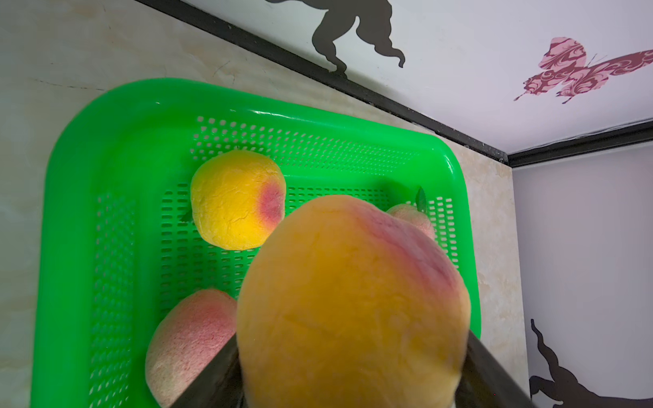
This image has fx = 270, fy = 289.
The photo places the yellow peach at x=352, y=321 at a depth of 0.07 m.
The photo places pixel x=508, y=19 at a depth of 0.29 m.
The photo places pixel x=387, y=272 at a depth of 0.07 m.
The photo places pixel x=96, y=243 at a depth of 0.15 m.
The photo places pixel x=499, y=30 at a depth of 0.30 m.
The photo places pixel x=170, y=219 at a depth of 0.24 m.
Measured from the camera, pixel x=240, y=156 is 0.22 m away.
